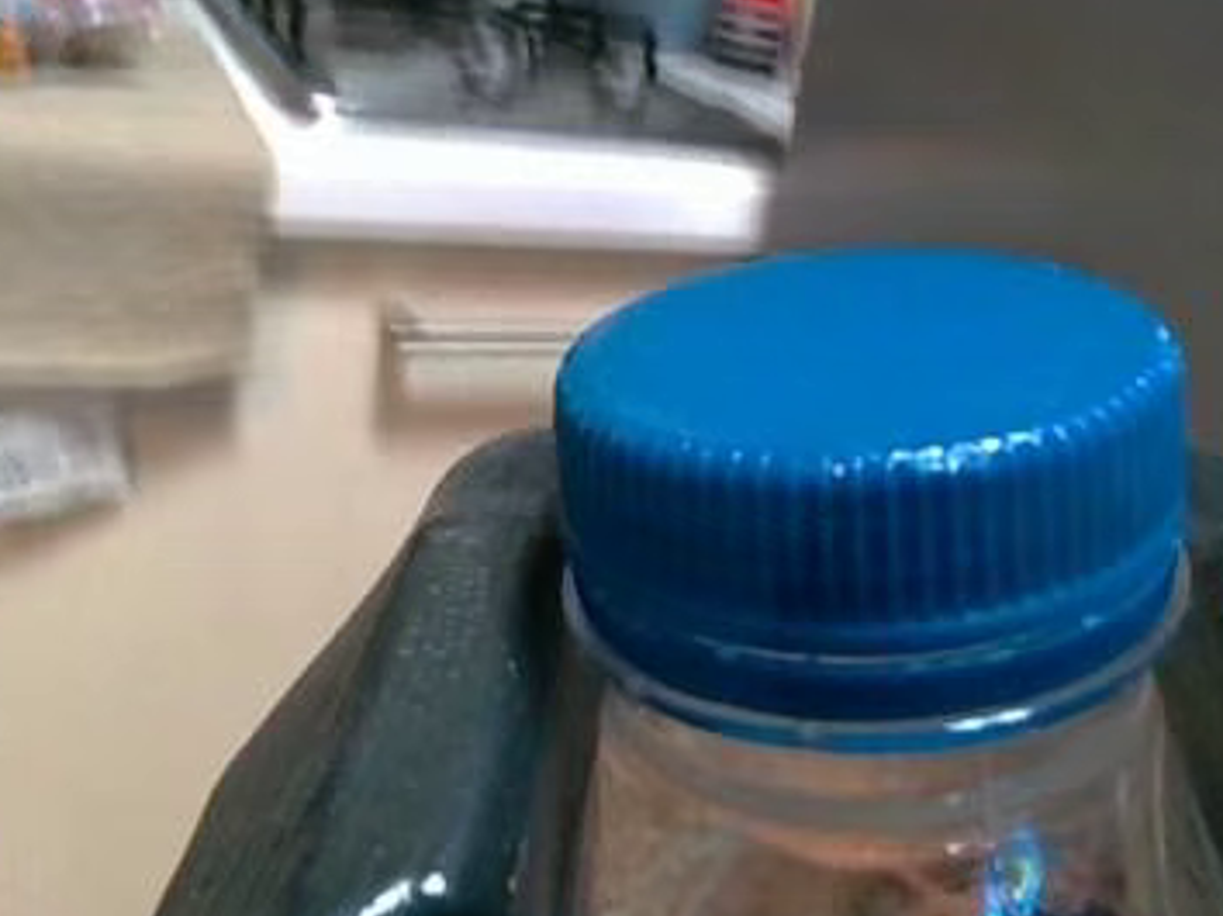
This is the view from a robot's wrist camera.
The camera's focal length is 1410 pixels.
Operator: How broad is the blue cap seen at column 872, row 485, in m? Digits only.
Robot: 0.03
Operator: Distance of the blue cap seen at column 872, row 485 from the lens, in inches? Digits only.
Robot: 2
